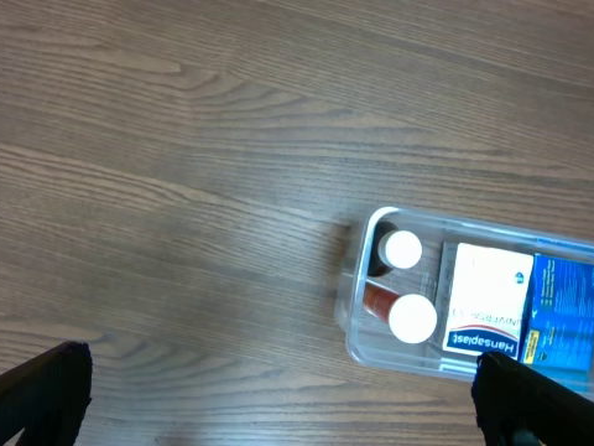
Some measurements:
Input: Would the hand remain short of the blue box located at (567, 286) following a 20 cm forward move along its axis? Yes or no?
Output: Yes
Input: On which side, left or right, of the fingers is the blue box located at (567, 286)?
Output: Right, as far as I can tell.
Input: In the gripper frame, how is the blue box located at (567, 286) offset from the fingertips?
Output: Shift 29.1 cm right, 16.4 cm down and 26.6 cm forward.
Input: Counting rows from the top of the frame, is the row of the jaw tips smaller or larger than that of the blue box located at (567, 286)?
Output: The row number is larger for the jaw tips.
